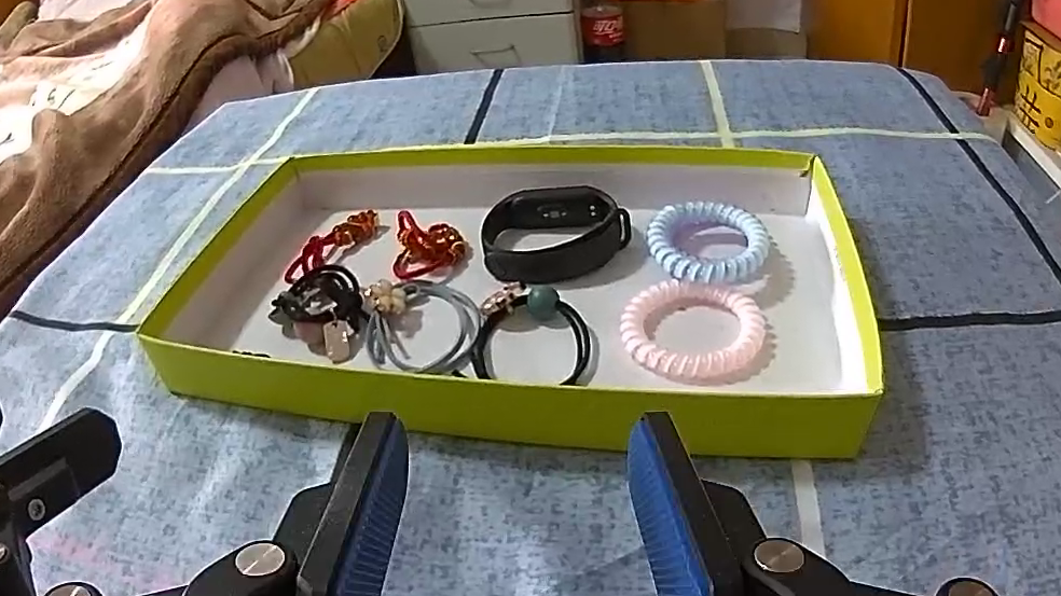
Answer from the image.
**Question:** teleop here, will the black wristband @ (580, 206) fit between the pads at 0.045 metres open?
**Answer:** No

